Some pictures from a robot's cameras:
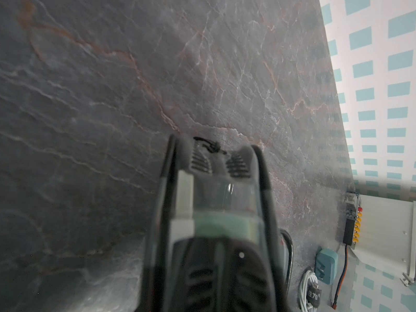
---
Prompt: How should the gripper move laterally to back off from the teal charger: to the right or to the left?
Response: Left.

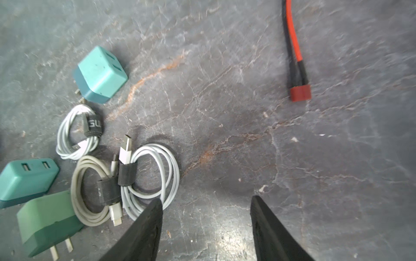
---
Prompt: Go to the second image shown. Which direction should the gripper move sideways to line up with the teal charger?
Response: Left.

